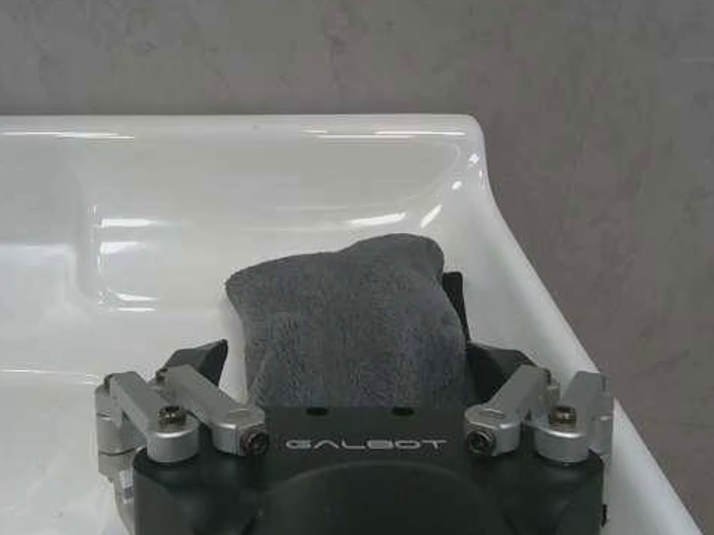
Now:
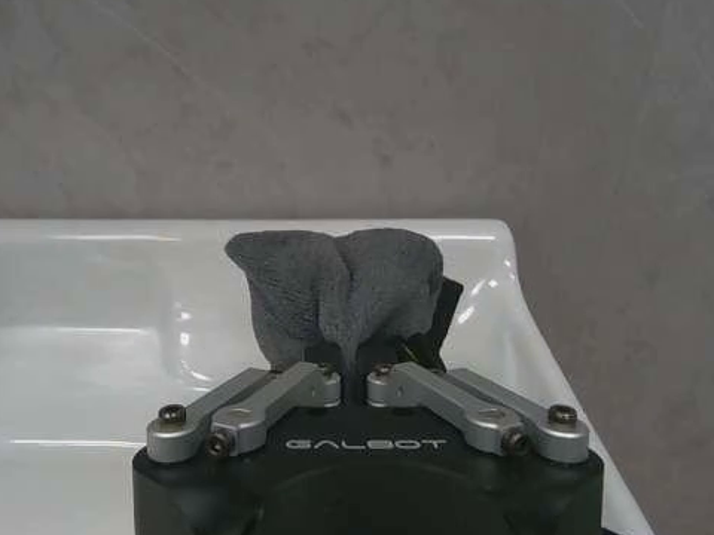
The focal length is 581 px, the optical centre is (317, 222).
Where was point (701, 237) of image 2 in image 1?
[687, 137]
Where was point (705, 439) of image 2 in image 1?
[677, 360]
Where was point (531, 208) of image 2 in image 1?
[503, 103]
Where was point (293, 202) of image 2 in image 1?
[231, 96]
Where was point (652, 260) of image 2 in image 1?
[633, 165]
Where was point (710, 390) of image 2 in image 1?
[685, 308]
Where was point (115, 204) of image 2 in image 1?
[19, 98]
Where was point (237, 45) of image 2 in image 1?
out of view
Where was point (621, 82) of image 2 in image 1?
out of view
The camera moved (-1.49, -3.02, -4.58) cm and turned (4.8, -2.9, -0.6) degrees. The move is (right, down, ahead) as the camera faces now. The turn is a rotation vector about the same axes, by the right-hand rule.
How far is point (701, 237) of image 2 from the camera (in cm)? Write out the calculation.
In image 1: (687, 137)
Lens distortion: small
Corrected for the turn = (687, 137) rotated by (-4.8, 2.9, 0.6) degrees = (727, 188)
Shift in y = 188 − 237 = -49 px
Pixels from centre = 188 − 222 = -34 px
Depth = (focal length × move down − pixels from centre × move ahead) / shift = (581 × (-3.02) − (-34) × (-4.58)) / (-49) = (-1754.62 − 155.72) / (-49) = -1910.34 / (-49) = 39.0 cm
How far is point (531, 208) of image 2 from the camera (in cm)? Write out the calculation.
In image 1: (503, 103)
Lens distortion: small
Corrected for the turn = (503, 103) rotated by (-4.8, 2.9, 0.6) degrees = (534, 153)
Shift in y = 153 − 208 = -55 px
Pixels from centre = 153 − 222 = -69 px
Depth = (focal length × move down − pixels from centre × move ahead) / shift = (581 × (-3.02) − (-69) × (-4.58)) / (-55) = (-1754.62 − 316.02) / (-55) = -2070.64 / (-55) = 37.6 cm
